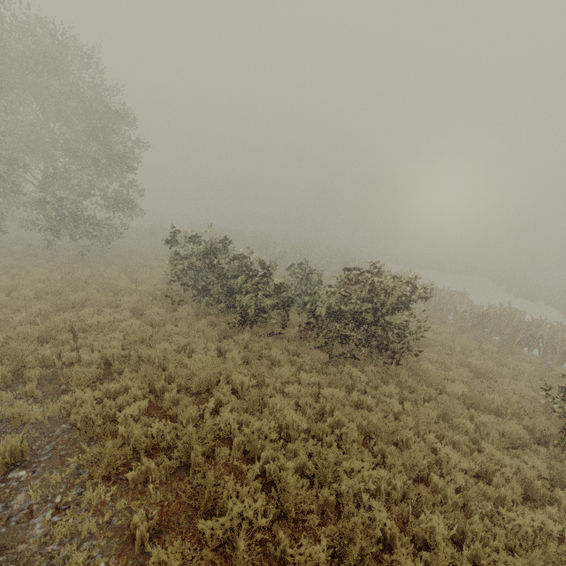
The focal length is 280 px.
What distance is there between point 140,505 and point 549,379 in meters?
13.9

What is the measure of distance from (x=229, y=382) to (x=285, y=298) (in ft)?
22.4

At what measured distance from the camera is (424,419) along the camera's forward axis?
6.88m

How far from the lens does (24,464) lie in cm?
474

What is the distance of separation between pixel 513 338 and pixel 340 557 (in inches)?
540

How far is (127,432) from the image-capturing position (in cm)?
528

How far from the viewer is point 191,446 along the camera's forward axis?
17.0 ft

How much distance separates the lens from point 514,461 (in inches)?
229

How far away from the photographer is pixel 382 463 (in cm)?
595

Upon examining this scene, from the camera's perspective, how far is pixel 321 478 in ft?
17.0

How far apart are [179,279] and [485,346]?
13699 millimetres

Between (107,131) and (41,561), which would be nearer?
(41,561)

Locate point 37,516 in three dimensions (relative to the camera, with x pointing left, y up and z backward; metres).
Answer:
(3.51, -3.33, -4.05)

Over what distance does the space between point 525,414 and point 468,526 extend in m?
4.69

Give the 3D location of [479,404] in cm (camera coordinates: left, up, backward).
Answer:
(-554, -342, -796)

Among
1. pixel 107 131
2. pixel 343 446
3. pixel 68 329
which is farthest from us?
pixel 107 131

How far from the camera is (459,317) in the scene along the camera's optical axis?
17250 mm

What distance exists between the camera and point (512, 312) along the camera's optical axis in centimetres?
1616

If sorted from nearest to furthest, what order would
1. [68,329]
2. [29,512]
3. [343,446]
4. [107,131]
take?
[29,512]
[343,446]
[68,329]
[107,131]

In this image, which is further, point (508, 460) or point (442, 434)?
point (442, 434)

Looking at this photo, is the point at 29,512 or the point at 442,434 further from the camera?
the point at 442,434

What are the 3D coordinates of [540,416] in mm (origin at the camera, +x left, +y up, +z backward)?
(-6782, -3525, -7445)
